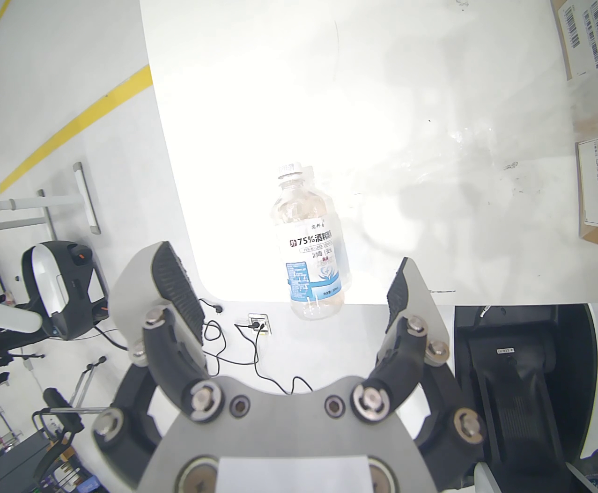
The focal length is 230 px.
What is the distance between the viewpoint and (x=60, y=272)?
4.328ft

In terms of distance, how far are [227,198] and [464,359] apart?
745 mm

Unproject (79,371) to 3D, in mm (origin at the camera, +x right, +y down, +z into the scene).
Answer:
(-2164, 1231, 1962)

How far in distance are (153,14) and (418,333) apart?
0.507 m

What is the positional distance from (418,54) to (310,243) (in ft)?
0.716

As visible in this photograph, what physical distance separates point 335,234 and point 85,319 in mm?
1976

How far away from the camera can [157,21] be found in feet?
0.976

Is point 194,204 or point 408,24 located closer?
point 408,24

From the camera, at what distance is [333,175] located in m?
0.271

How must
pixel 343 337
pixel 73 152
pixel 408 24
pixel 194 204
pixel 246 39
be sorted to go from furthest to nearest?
pixel 73 152 > pixel 343 337 > pixel 194 204 > pixel 246 39 > pixel 408 24

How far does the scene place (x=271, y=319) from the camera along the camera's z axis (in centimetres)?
108.8

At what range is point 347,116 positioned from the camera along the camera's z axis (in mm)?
251

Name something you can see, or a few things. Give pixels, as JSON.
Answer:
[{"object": "clear bottle", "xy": [310, 253]}]

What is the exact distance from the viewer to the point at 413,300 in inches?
3.86

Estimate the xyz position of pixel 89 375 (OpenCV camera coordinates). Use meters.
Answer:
(-1.945, 1.197, 1.860)

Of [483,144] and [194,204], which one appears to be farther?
[194,204]

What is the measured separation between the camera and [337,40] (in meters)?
0.235

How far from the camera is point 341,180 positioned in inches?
10.62
